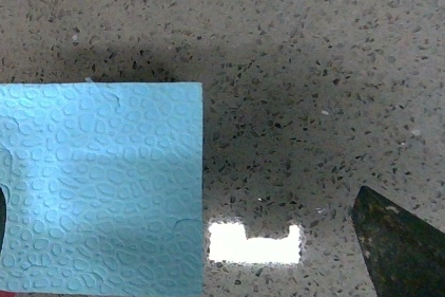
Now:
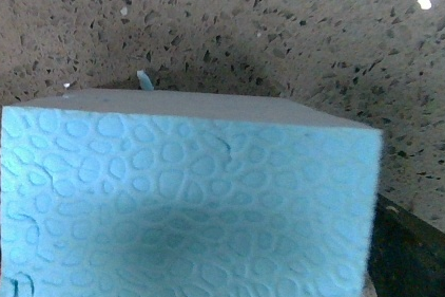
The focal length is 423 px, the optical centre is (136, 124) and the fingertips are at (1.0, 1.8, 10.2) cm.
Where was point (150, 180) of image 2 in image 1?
[75, 121]
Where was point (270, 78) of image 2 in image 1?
[180, 77]
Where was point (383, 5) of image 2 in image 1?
[252, 23]
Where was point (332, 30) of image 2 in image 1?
[220, 41]
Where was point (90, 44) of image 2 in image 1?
[51, 62]
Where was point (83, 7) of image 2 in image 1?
[46, 36]
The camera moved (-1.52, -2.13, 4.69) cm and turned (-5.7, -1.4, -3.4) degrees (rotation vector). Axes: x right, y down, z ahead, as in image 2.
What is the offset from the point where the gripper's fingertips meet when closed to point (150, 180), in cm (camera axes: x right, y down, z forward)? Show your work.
In image 1: (75, 121)
Lens distortion: small
Corrected for the turn = (75, 121) rotated by (5.7, 1.4, 3.4) degrees = (87, 76)
Parallax in y = 76 - 180 = -104 px
Pixels from centre = 76 - 124 = -48 px
Depth = (focal length * move down - pixels from centre * move ahead) / parallax = (423 * (-2.13) - (-48) * 4.69) / (-104) = (-900.99 - (-225.12)) / (-104) = -675.87 / (-104) = 6.5 cm
Right of the camera = (x - centre x) * depth / focal length = (150 - 136) * 6.5 / 423 = 0.2 cm
Down from the camera = (y - centre y) * depth / focal length = (180 - 124) * 6.5 / 423 = 0.9 cm
Offset = (right, down, depth) - fingertips = (0.2, 0.9, 6.5) - (1.0, 1.8, 10.2) = (-0.8, -0.9, -3.7) cm
Would closing now pinch that exact spot? no
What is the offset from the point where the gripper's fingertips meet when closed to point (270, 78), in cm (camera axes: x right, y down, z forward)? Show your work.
In image 1: (180, 77)
Lens distortion: small
Corrected for the turn = (180, 77) rotated by (5.7, 1.4, 3.4) degrees = (195, 37)
Parallax in x = 195 - 270 = -75 px
Pixels from centre = 195 - 136 = 59 px
Depth = (focal length * move right - pixels from centre * move ahead) / parallax = (423 * (-1.52) - 59 * 4.69) / (-75) = (-642.96 - 276.71) / (-75) = -919.67 / (-75) = 12.3 cm
Right of the camera = (x - centre x) * depth / focal length = (270 - 136) * 12.3 / 423 = 3.9 cm
Down from the camera = (y - centre y) * depth / focal length = (78 - 124) * 12.3 / 423 = -1.3 cm
Offset = (right, down, depth) - fingertips = (3.9, -1.3, 12.3) - (1.0, 1.8, 10.2) = (2.9, -3.1, 2.1) cm
Would closing now pinch that exact spot? no
